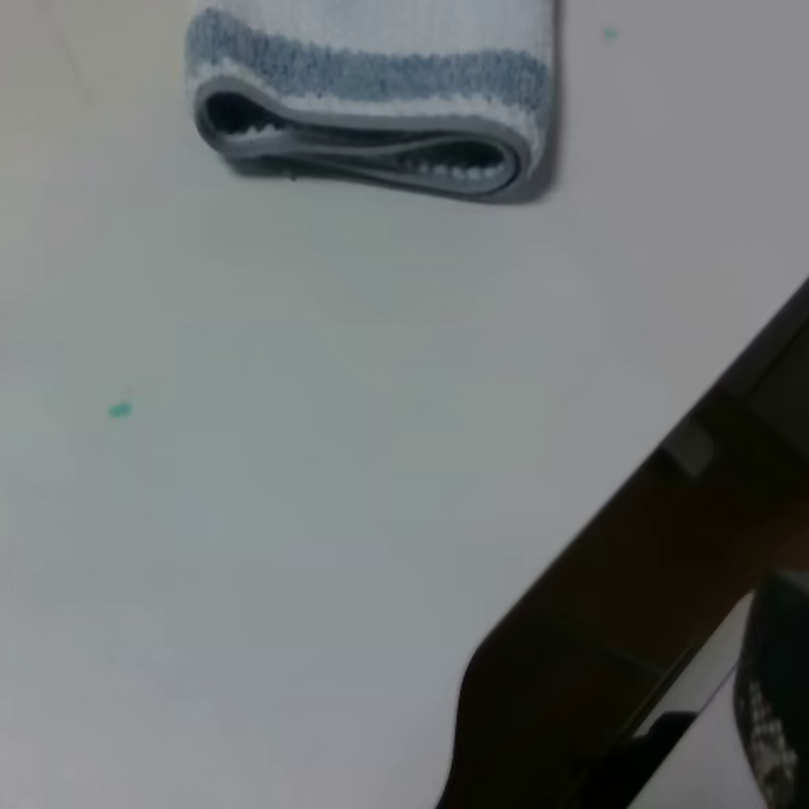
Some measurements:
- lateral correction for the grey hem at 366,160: right 3.4 centimeters
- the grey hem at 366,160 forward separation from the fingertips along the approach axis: 37.4 centimeters
